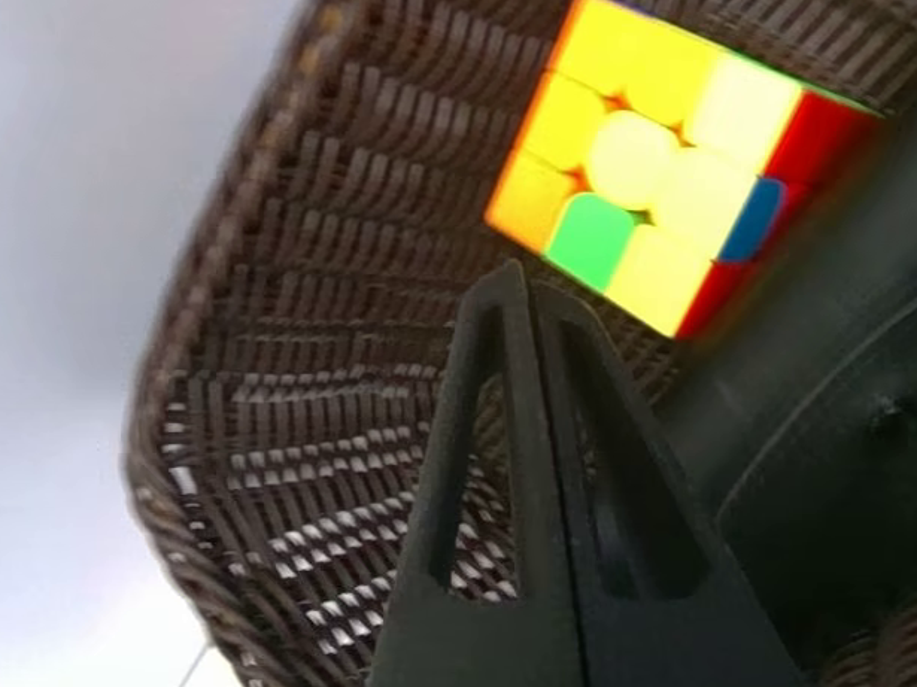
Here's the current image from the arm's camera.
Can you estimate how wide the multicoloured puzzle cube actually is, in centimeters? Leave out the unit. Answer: 5.8
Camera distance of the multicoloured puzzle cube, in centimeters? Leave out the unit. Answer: 18.8
